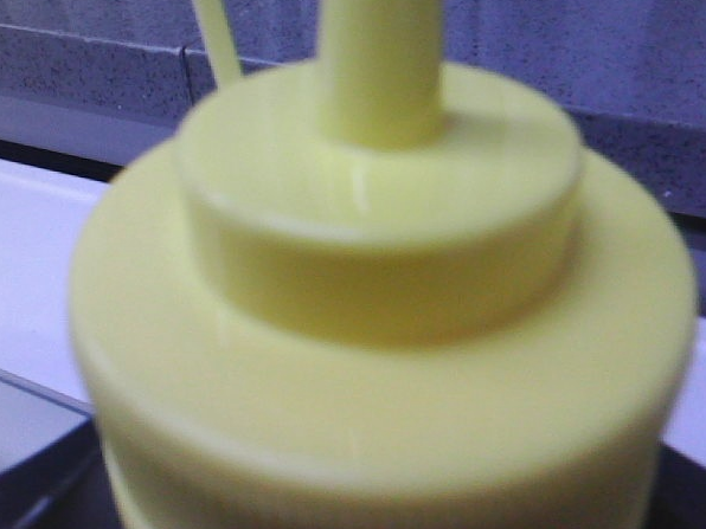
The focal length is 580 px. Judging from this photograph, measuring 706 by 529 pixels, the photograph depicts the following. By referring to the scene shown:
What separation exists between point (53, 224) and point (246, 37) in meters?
0.157

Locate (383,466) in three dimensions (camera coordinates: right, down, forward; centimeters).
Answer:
(0.2, 1.6, 4.6)

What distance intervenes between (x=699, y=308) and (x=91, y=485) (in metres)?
0.303

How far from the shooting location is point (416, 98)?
59 millimetres

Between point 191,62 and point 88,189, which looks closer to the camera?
point 191,62

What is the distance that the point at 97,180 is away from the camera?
386mm

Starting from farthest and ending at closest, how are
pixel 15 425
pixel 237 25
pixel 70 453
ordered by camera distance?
pixel 237 25, pixel 15 425, pixel 70 453

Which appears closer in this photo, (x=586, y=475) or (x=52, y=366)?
(x=586, y=475)

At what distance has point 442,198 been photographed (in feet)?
0.179

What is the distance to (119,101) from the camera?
12.78 inches

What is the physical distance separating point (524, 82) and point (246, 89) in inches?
8.78

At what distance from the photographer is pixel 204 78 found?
0.969 ft

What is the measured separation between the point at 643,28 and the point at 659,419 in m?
0.329

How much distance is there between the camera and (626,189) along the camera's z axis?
0.072m

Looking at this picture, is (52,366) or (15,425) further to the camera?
(52,366)

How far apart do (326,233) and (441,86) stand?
0.024m

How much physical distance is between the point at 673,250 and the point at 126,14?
0.353 meters

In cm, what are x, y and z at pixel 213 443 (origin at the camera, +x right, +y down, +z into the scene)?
(-1.1, 1.4, 4.8)

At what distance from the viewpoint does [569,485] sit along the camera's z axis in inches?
1.99

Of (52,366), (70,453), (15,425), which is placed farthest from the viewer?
(52,366)

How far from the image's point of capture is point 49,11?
344mm

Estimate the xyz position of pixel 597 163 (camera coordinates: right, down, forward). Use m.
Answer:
(0.032, -0.013, 0.077)

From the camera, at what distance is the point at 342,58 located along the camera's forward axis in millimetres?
58
